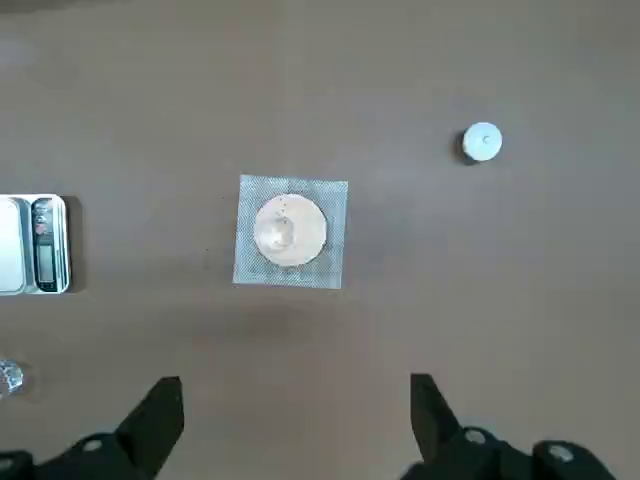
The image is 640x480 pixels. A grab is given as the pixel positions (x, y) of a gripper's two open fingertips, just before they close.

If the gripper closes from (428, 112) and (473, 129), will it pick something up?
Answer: No

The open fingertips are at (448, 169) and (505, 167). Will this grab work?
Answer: No

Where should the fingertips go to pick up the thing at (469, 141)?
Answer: [[464, 121], [488, 166]]

